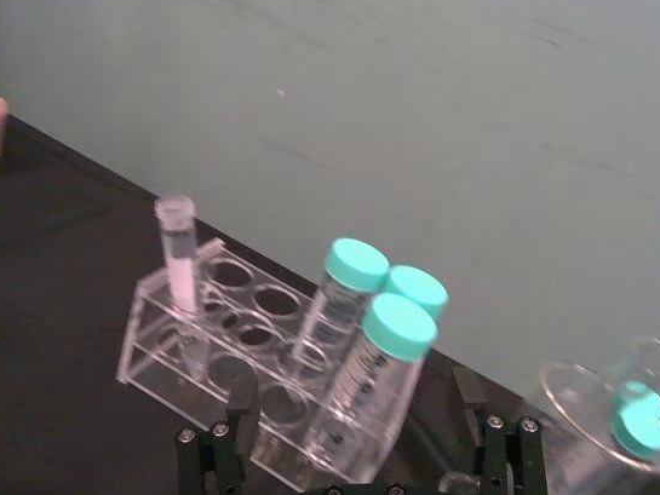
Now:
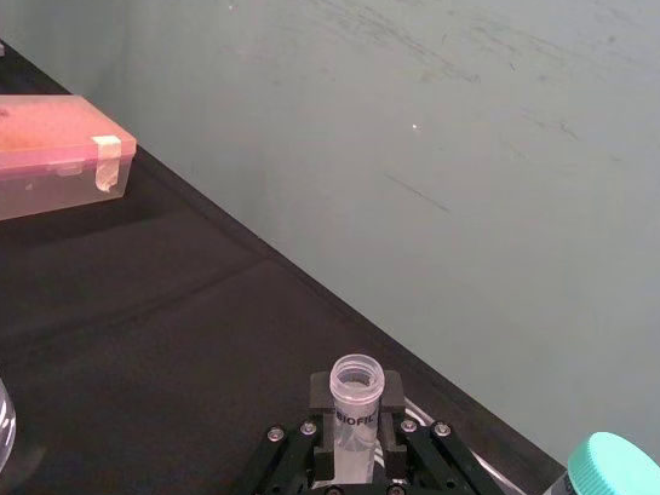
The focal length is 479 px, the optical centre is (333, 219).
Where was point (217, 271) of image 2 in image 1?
[94, 208]
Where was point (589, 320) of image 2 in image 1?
[439, 242]
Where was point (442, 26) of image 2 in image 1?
[292, 0]
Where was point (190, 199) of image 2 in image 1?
[66, 156]
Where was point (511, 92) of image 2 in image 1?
[355, 55]
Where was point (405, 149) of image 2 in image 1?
[274, 113]
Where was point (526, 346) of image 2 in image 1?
hidden
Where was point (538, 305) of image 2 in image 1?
[399, 236]
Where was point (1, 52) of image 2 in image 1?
out of view
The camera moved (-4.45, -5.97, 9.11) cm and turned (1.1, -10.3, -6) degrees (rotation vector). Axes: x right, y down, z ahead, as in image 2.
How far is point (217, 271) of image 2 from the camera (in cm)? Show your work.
In image 1: (94, 208)
Lens distortion: small
With the camera's turn undone = (94, 208) rotated by (-1.1, 10.3, 6) degrees = (195, 199)
Disparity in y = 199 - 271 = -72 px
Pixels from centre = 199 - 219 = -20 px
Depth = (focal length × move down - pixels from centre × move ahead) / disparity = (479 × (-5.97) - (-20) × 9.11) / (-72) = (-2859.63 - (-182.2)) / (-72) = -2677.43 / (-72) = 37.2 cm
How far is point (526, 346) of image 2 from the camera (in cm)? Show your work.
In image 1: hidden, so can't triangulate
Depth by eye ≈ 69.6 cm
